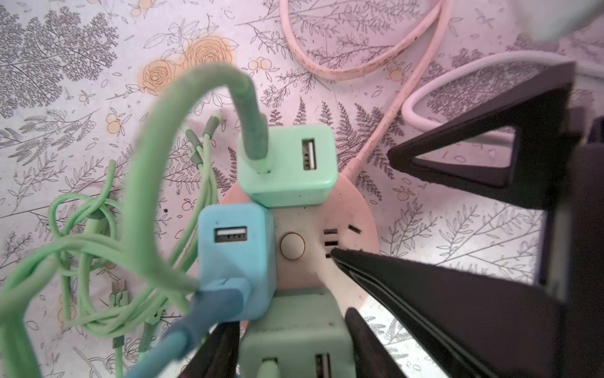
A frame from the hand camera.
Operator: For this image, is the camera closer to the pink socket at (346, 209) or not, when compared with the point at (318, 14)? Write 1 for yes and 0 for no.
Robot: 1
